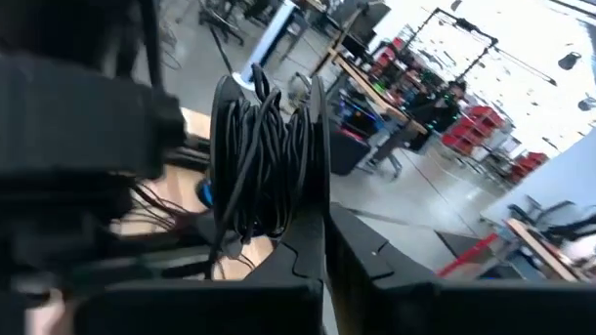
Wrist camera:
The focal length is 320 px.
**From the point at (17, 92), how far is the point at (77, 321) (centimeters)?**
8.1 centimeters

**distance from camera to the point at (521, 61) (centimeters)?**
472.1 centimeters

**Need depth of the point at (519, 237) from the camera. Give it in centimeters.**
239.5 centimeters

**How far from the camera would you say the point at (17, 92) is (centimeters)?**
8.3 centimeters

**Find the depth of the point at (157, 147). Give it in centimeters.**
10.8 centimeters

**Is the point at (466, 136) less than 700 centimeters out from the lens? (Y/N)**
Y

